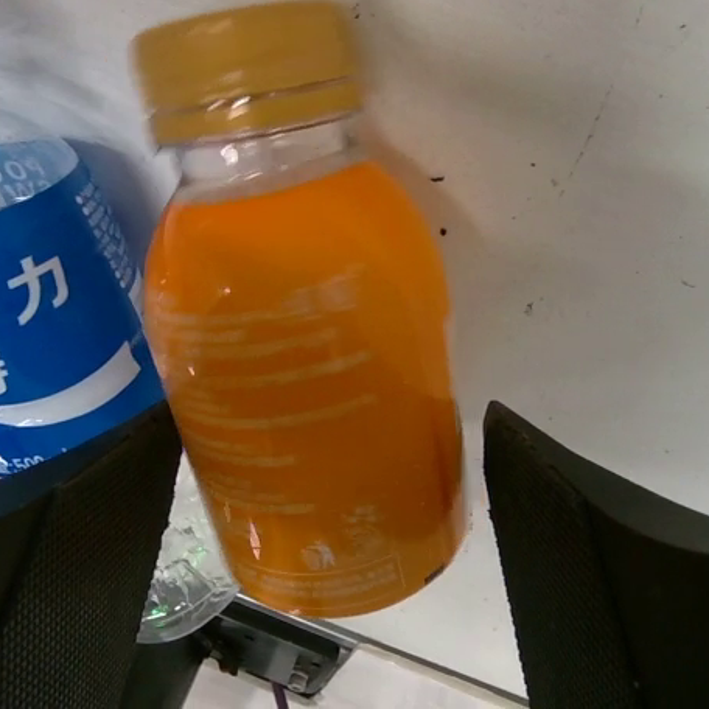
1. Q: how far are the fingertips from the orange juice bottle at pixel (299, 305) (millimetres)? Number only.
55
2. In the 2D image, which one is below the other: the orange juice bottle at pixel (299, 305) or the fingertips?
the fingertips
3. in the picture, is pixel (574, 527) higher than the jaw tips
no
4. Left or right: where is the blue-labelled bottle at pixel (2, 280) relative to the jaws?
left
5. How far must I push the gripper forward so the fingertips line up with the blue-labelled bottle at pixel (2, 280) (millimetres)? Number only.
8
